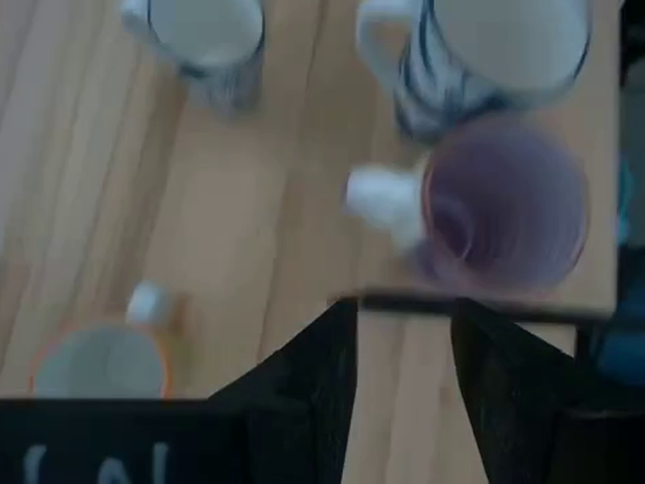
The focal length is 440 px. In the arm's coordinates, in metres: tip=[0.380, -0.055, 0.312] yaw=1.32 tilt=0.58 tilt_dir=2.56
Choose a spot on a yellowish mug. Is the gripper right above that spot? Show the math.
Yellowish mug: at (98, 363)
Going straight down, the gripper lands at: (316, 330)
Error right in the picture ≈ -0.154 m
Error up in the picture ≈ -0.023 m
Picture right, in the arm's axes = (cos(yaw), sin(yaw)) = (cos(1.32), sin(1.32)) = (0.248, 0.969)
Picture up, in the arm's axes = (-sin(yaw), cos(yaw)) = (-0.969, 0.248)
Move = error right × picture right + error up × picture up = -0.154 × (0.248, 0.969) + (-0.023) × (-0.969, 0.248) = (-0.016, -0.155) m
New position = tip + move = (0.380, -0.055) + (-0.016, -0.155) = (0.364, -0.210) m
Distance to move = √((-0.016)² + (-0.155)²) = 0.156 m
Lined up (within 0.02 m)? 0.156 ≥ 0.02, so no
